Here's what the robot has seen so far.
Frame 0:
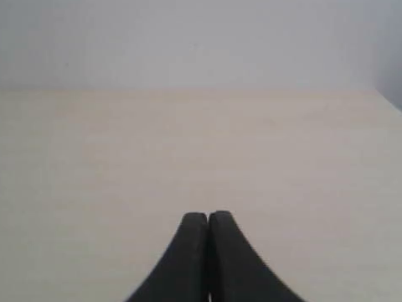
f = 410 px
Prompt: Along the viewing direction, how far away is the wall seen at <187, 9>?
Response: 62.1 centimetres

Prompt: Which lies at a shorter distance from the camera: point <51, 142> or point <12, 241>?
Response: Point <12, 241>

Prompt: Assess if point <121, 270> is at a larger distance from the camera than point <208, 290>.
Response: Yep

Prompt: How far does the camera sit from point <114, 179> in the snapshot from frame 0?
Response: 47.2 centimetres

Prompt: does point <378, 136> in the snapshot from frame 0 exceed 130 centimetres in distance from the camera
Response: Nope

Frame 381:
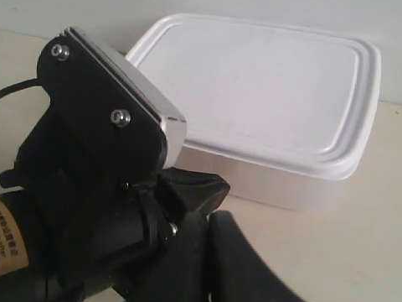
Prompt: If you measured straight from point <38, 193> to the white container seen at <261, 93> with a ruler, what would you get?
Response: 17.5 centimetres

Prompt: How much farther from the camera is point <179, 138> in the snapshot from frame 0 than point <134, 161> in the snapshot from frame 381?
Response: 41.3 centimetres

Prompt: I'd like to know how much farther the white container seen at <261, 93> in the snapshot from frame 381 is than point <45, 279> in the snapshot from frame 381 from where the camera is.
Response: 13.8 centimetres

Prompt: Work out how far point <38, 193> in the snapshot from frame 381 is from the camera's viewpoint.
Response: 16.0 centimetres

